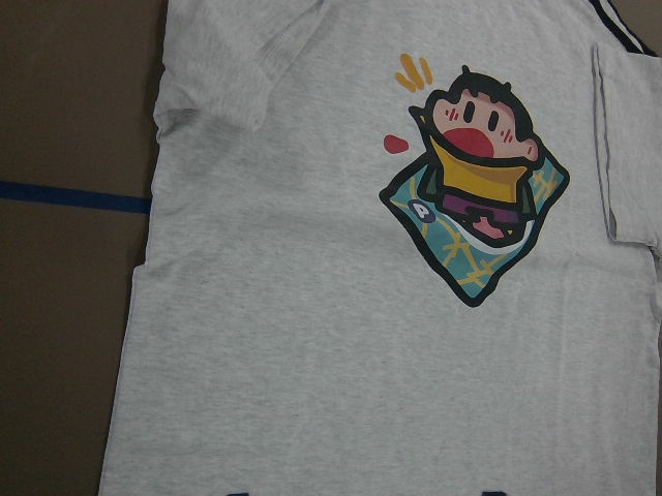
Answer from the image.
**Question:** What depth would a depth sensor at the camera report for the point at 483,179? Roughly is fine.
**Answer:** 0.42 metres.

**Question:** Can you estimate how far the point at 508,183 is from the point at 366,248? Roughly is fine.
**Answer:** 0.16 metres.

**Question:** camera to the point at 297,343 distance pls
Roughly is fine.
**Answer:** 0.34 metres.

**Question:** Quick one: depth of the point at 525,343? Roughly is fine.
**Answer:** 0.43 metres.

**Question:** Work out which of the point at 366,248 and the point at 508,183 is closer to the camera.
**Answer:** The point at 366,248.

**Question:** What's the z-distance of the point at 427,338 from the camera? Roughly is fine.
**Answer:** 0.39 metres.

**Question:** How far do you reckon the point at 525,343 is from the point at 483,179? Roughly is fine.
**Answer:** 0.15 metres.

**Question:** Could you estimate how far the point at 484,55 is from the camera? Roughly is fine.
**Answer:** 0.44 metres.

